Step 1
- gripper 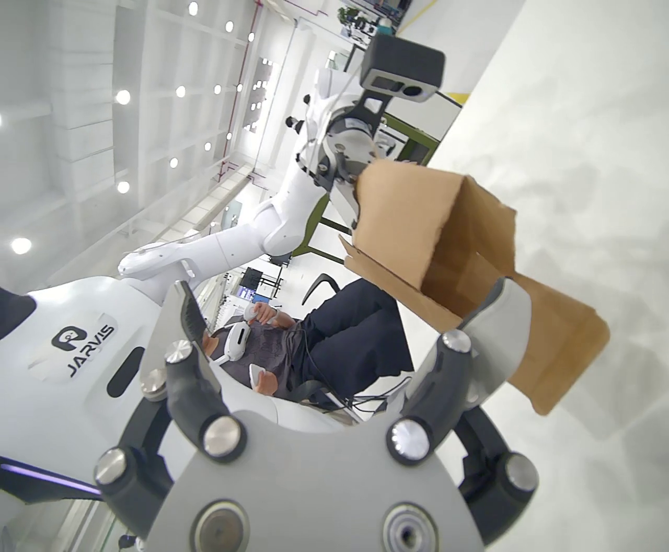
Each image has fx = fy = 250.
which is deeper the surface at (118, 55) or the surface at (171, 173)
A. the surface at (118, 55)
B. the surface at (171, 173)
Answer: B
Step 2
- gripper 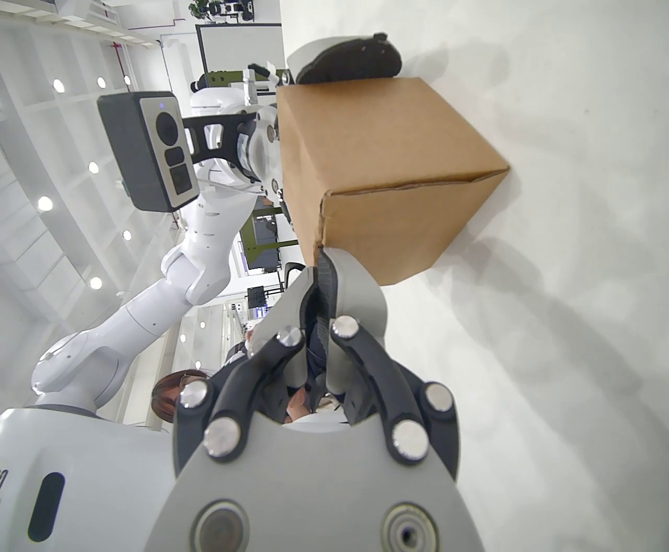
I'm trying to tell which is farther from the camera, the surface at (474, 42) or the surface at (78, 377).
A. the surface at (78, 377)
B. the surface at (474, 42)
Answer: A
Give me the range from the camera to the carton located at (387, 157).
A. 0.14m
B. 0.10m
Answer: B
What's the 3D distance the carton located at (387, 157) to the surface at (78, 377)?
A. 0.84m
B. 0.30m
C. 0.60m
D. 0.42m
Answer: C
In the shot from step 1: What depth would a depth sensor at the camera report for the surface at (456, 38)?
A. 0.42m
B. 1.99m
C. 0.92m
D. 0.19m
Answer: B
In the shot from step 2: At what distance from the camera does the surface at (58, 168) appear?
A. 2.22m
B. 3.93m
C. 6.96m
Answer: B
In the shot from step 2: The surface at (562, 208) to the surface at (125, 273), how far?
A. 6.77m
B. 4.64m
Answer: A
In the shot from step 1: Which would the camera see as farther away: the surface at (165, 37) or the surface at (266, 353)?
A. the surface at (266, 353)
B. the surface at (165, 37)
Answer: B
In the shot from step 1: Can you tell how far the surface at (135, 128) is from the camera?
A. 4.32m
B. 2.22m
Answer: A
